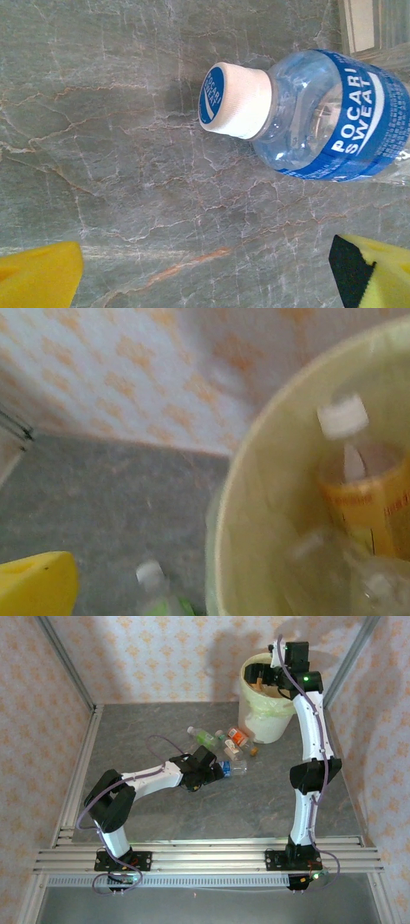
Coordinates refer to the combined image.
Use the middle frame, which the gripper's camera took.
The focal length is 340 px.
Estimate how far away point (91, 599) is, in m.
0.494
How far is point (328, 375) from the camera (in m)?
0.216
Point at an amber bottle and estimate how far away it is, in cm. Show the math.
Position in the image: (375, 494)
Opposite edges: (338, 402), (400, 558)
Apparent size = sqrt((400 - 338)**2 + (558 - 402)**2) = 168 px
True size ~ 10.6 cm
Distance from the camera = focal length * true size / apparent size = 340 * 10.6 / 168 = 21.5 cm
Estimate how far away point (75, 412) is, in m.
0.642
